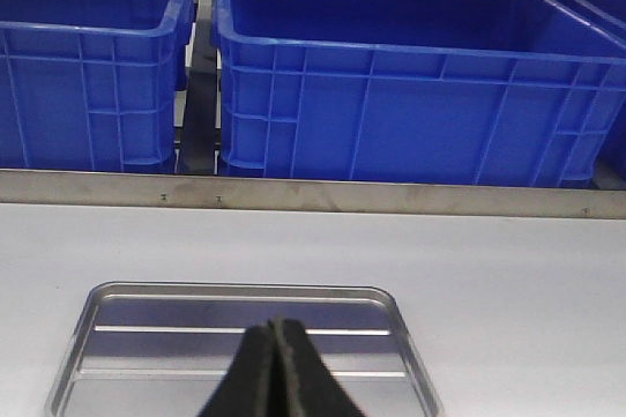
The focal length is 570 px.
tray visible? Reply YES or NO. YES
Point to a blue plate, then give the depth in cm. I'd need a view that shows the blue plate, and this one doesn't.
